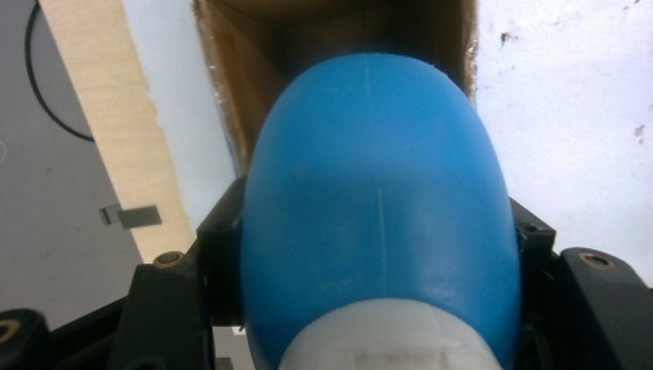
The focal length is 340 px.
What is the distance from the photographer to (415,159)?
0.070m

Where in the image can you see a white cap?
[385, 339]

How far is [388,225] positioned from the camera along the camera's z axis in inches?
2.53

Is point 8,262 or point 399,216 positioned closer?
point 399,216

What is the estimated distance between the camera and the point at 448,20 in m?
0.138

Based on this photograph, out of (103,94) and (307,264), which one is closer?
(307,264)

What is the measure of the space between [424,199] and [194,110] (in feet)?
0.947

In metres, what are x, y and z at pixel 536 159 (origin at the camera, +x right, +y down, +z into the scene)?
(0.186, -0.023, 0.295)

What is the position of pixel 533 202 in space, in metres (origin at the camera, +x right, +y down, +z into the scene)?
(0.191, 0.016, 0.307)

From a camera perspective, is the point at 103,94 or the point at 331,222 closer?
the point at 331,222

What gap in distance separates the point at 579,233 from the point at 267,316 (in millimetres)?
354

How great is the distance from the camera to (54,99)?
97.6 cm

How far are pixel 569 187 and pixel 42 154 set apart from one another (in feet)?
4.351

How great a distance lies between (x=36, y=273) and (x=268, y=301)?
1529 mm

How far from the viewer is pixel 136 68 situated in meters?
0.308

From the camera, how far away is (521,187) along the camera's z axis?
30.3 centimetres

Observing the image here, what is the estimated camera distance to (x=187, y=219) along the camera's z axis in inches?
13.81

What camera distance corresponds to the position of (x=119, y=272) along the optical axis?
1.154m

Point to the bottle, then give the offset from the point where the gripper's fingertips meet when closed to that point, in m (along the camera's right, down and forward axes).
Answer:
(378,191), offset (0.001, -0.006, -0.047)
